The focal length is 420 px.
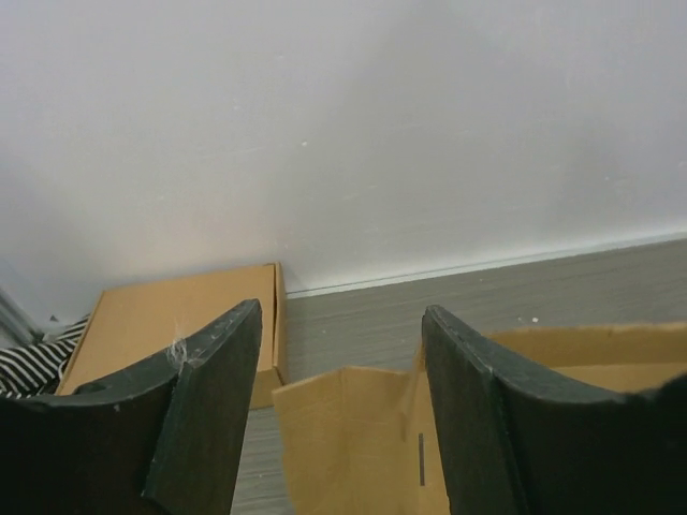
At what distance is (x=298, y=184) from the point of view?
547mm

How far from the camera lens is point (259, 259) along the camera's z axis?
621mm

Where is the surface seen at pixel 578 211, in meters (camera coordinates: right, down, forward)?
(0.347, -0.071, 0.621)

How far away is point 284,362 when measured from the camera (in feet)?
1.722

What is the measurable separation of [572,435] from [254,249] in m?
0.582

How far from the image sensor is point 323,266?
640mm

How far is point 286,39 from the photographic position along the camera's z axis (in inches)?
17.06

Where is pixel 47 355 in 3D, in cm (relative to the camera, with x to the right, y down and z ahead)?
(-39.4, 12.8, 55.3)

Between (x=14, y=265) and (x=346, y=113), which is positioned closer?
(x=346, y=113)

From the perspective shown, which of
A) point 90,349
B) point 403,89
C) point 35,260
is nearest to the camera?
point 403,89

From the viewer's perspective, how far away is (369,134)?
0.512 metres

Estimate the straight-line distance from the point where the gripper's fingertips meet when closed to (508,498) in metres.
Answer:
0.085

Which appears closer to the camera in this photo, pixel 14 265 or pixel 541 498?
pixel 541 498

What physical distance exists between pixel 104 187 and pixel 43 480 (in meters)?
0.558

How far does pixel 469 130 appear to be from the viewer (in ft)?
1.707

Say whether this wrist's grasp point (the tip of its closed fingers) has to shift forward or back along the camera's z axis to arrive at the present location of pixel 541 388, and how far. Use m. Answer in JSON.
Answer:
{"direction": "back", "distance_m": 0.076}

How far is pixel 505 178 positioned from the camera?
571mm

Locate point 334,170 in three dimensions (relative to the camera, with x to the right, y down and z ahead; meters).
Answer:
(-0.013, -0.114, 0.539)

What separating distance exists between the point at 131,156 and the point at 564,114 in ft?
1.745

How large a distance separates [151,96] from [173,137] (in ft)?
0.166

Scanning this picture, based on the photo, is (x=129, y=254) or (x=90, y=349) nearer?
(x=90, y=349)

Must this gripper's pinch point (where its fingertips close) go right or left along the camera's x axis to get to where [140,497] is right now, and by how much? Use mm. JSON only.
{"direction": "left", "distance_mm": 31}

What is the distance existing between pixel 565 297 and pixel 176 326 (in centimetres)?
51.1

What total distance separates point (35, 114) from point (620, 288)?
0.746 metres

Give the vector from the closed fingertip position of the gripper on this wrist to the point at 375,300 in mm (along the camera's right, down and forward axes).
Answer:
(46, 42, 452)

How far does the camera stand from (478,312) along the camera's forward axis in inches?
22.12

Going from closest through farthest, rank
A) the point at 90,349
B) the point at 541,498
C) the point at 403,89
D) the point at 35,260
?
the point at 541,498, the point at 403,89, the point at 90,349, the point at 35,260
